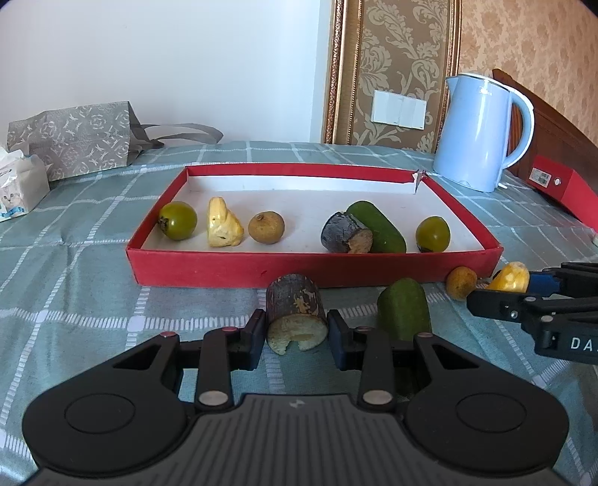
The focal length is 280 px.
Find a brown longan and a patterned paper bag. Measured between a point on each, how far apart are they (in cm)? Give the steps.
Brown longan: at (267, 226), depth ~ 22.6 cm
Patterned paper bag: at (74, 138), depth ~ 34.6 cm
Difference across the image ~ 40.3 cm
Depth difference = 34.6 - 22.6 = 12.0 cm
Total distance = sqrt(difference across the image**2 + depth difference**2) = sqrt(40.3**2 + 12.0**2) = 42.0 cm
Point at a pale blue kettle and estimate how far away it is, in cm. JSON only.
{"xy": [483, 130], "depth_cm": 41.8}
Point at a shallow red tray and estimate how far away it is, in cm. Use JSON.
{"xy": [225, 266], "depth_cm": 18.0}
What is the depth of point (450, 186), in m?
0.455
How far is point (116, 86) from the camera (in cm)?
54.3
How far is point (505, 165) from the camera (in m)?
0.446
